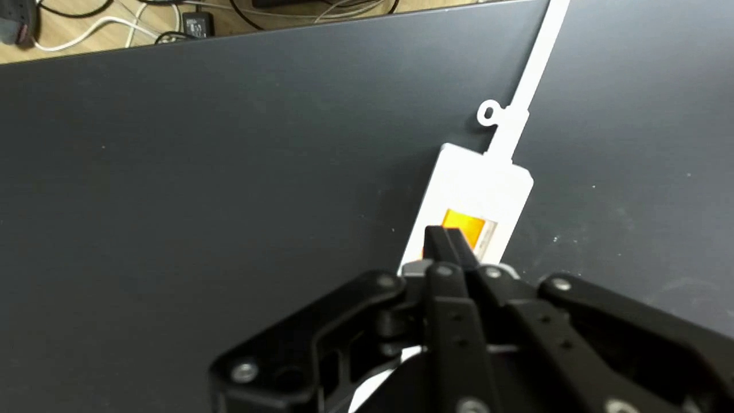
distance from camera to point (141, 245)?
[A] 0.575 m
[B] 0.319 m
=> B
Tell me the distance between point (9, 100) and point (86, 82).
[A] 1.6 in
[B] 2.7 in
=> B
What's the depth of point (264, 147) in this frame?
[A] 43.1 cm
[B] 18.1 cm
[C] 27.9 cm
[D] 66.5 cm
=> C
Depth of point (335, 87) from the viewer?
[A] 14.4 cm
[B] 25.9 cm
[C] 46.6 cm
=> B
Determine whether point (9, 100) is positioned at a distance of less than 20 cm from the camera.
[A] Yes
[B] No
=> B
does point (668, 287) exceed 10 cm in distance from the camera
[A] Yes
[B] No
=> A
